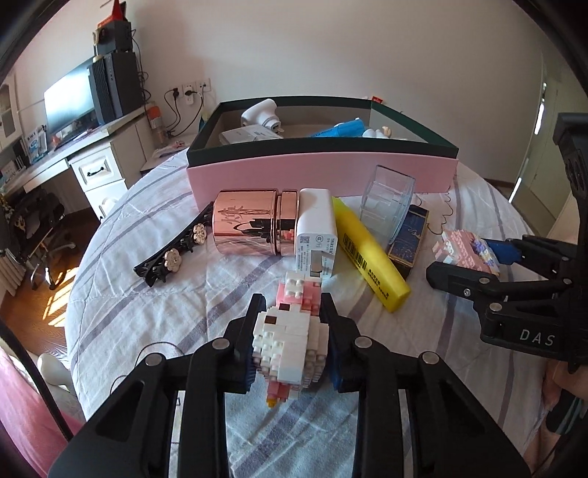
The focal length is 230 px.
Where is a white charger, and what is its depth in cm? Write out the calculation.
Location: (315, 226)
Endpoints: (295, 232), (336, 233)
Size in pixels = √((336 - 295)² + (233 - 232)²) = 41 px
True size ≈ 2.2 cm
Depth = focal length × true size / size in pixels = 230 × 2.2 / 41 = 12.3 cm
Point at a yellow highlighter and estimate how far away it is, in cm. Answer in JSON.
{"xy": [382, 276], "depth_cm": 12.3}
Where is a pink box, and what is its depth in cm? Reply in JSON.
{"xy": [344, 173], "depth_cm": 19.2}
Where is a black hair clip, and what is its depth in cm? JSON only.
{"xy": [166, 261], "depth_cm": 13.8}
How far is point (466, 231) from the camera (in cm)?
13.7
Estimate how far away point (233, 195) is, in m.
0.139
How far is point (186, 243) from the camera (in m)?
0.155
